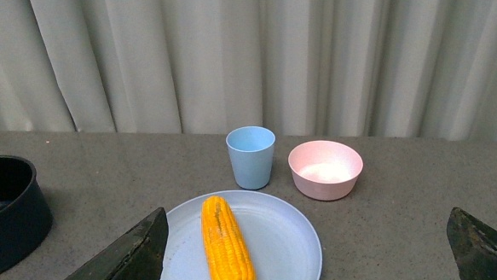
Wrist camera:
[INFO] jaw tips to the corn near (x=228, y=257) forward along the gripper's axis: 18.2 cm
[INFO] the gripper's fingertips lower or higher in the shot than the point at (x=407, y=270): Higher
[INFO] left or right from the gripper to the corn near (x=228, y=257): Left
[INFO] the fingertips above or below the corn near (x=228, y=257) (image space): Above
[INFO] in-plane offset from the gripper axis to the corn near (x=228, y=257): 5.8 cm to the left and 22.9 cm down
